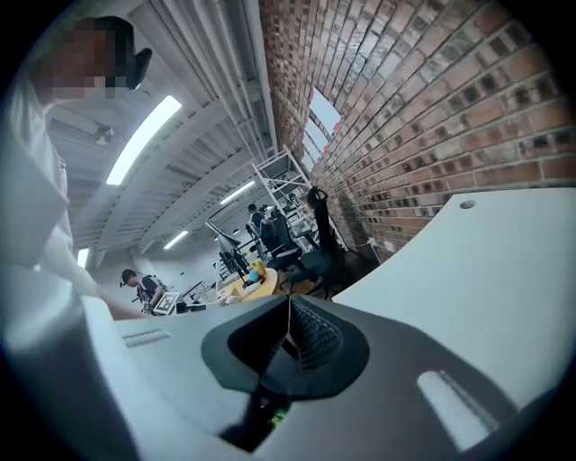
* **direct distance pixel (x=258, y=118)–pixel (x=386, y=129) (m):** 2.56
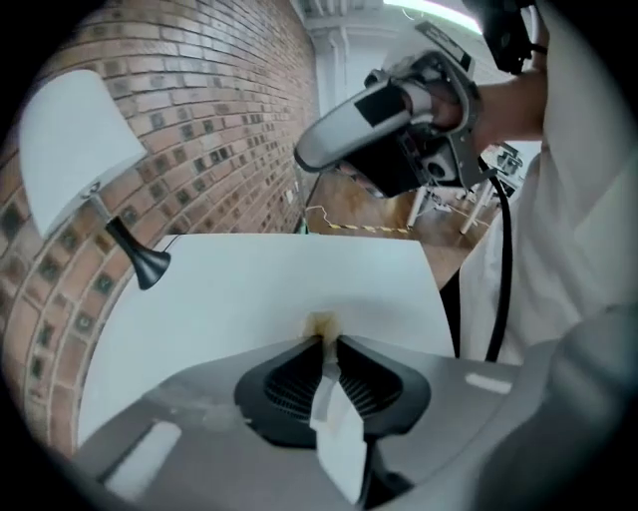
* **direct distance pixel (x=456, y=198)–pixel (x=262, y=141) (m):** 2.84
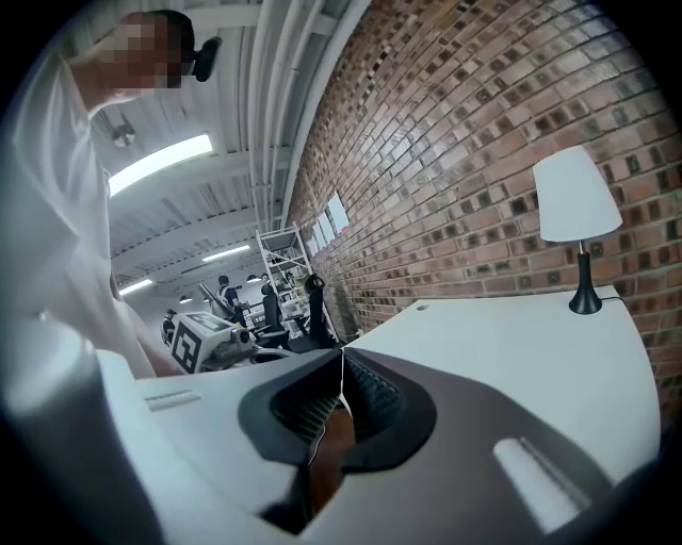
* **direct distance the rack @ (x=280, y=266)–pixel (x=386, y=245) (m):** 1.94
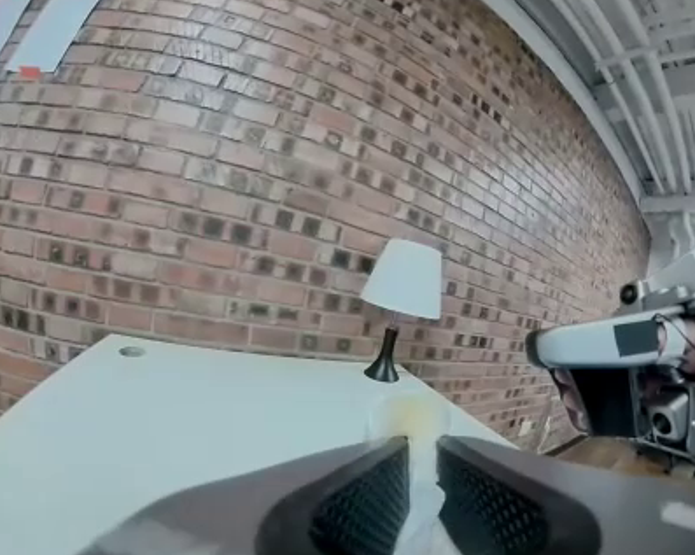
* **direct distance pixel (x=351, y=496)–pixel (x=541, y=139) (m):** 1.51
